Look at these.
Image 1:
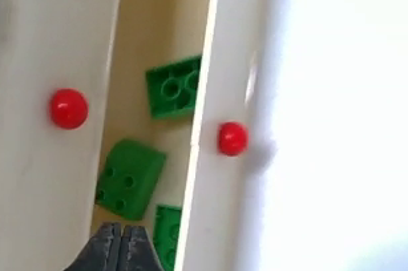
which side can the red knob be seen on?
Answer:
left
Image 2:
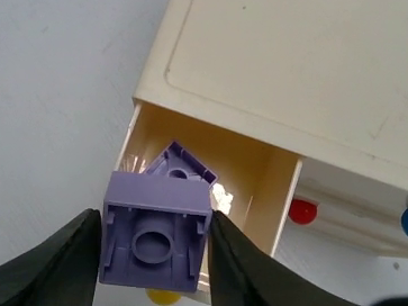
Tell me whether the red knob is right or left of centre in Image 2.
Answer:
right
